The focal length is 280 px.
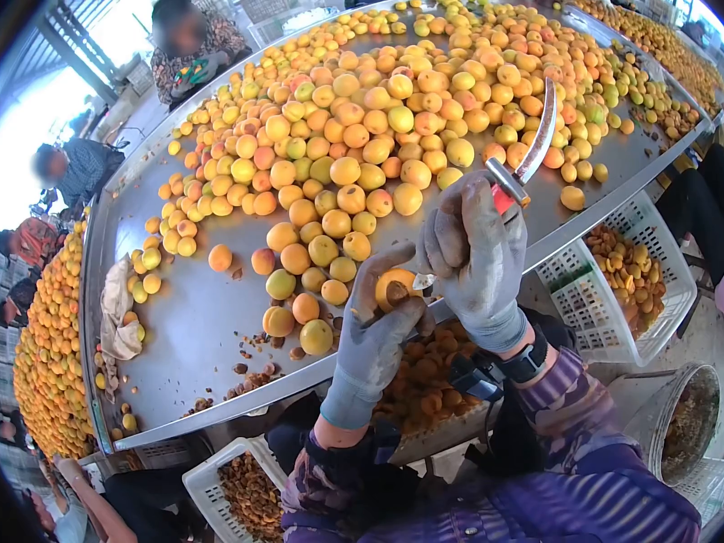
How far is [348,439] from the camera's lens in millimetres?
242

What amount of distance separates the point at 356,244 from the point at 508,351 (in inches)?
9.69

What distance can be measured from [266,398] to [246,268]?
237 mm

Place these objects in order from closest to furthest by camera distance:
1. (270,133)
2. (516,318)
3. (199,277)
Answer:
(516,318) < (270,133) < (199,277)

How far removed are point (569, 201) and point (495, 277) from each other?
318 millimetres

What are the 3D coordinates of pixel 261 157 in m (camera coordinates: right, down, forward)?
(-0.192, -0.215, 0.471)

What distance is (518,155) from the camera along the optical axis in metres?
0.366

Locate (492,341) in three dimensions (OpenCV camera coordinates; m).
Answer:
(0.106, 0.057, 0.204)

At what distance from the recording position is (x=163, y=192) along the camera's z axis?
23.68 inches

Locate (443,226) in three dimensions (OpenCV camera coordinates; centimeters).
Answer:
(5.6, -3.1, 18.6)

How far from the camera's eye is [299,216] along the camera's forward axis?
0.432 m

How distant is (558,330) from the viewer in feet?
0.913

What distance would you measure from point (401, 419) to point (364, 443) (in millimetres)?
364

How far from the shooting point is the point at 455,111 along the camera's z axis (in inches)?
15.46

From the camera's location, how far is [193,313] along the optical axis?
47.3 cm

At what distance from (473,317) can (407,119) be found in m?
0.351

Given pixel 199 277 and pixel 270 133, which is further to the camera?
pixel 199 277

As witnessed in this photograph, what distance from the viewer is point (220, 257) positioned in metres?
0.454

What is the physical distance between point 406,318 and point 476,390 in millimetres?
104

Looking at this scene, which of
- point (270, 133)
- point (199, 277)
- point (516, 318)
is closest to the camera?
point (516, 318)

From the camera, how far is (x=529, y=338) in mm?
203
